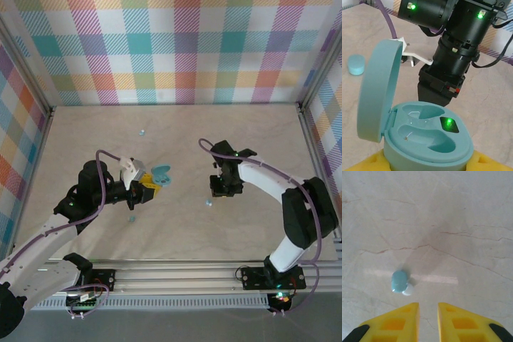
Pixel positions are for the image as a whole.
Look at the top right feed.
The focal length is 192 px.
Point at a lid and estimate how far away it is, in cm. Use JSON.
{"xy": [378, 90], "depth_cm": 7.6}
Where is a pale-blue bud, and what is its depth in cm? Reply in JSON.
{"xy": [356, 64], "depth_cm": 45.8}
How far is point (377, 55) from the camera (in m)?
0.080
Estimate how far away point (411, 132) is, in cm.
8.5
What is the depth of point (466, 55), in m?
0.272
